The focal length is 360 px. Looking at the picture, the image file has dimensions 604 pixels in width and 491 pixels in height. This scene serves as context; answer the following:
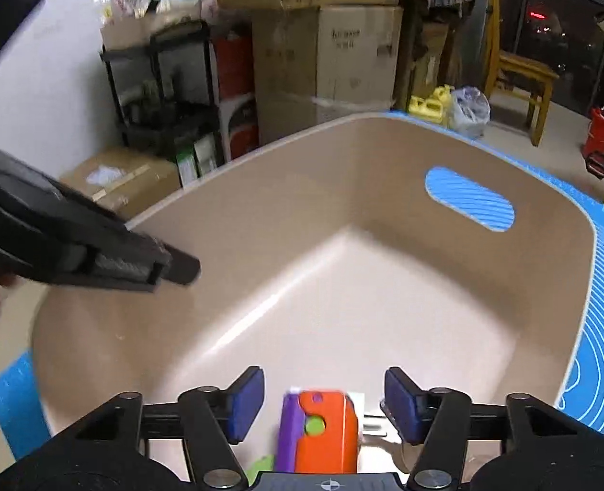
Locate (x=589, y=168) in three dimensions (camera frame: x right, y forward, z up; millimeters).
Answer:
(792, 751, 252)

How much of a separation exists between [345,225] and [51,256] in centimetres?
26.8

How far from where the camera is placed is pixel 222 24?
2.836 feet

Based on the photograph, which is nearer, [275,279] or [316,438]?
[316,438]

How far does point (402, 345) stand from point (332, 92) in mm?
823

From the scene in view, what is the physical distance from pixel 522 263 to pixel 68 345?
306mm

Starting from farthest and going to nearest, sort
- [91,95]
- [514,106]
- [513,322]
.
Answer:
[514,106], [91,95], [513,322]

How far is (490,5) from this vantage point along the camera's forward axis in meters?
1.36

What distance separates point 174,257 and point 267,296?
0.11 metres

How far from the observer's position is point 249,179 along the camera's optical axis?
22.8 centimetres

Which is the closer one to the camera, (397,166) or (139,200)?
(397,166)

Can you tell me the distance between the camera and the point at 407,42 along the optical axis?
103.1cm

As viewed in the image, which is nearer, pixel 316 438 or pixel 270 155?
pixel 316 438

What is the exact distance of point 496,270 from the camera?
0.26m

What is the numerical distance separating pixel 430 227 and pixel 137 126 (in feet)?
3.24

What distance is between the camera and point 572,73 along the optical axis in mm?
2027

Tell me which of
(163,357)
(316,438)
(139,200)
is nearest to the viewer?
(316,438)

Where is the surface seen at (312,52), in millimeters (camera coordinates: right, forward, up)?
(17, 808, 487)

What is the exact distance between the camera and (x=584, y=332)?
247 mm

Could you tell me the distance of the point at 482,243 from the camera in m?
0.27

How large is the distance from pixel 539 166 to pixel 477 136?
342 millimetres

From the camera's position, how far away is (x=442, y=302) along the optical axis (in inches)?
11.01

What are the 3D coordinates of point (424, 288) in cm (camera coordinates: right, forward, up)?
(10.4, 29.3, -3.5)
